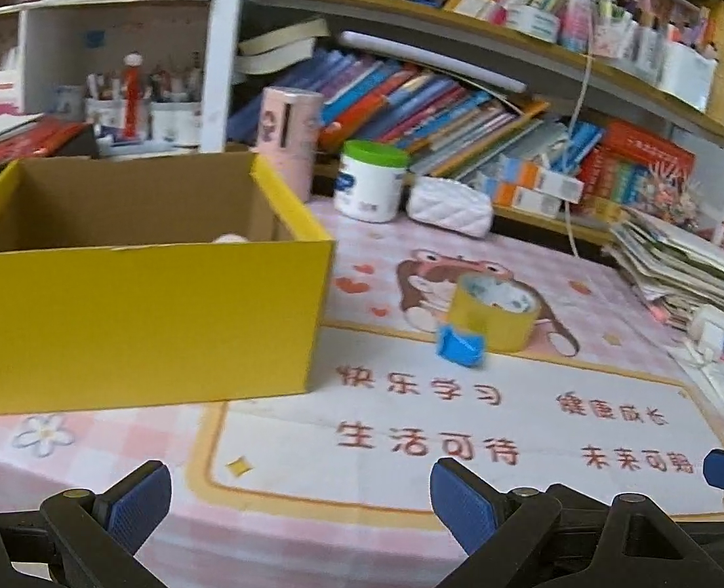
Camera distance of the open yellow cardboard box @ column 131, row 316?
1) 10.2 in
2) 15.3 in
1) 10.2 in
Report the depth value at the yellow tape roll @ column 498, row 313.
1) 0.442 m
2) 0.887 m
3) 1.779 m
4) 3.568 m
1) 0.442 m
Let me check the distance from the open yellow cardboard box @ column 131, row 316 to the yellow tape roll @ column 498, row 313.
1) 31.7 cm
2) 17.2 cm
1) 31.7 cm
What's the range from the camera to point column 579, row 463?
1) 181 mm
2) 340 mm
2) 340 mm
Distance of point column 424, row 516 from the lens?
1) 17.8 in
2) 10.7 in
2) 10.7 in
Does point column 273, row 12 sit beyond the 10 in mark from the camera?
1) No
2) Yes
2) Yes
